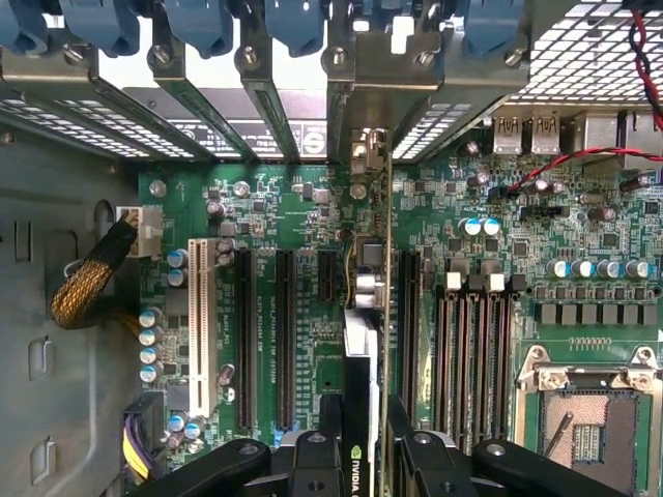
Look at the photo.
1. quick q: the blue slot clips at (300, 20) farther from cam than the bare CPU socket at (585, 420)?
nope
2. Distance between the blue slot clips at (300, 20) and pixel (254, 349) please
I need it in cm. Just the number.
16
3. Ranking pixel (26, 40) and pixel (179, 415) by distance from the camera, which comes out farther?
pixel (179, 415)
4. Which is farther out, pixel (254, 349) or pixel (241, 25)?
pixel (254, 349)
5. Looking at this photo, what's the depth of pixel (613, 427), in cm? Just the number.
21
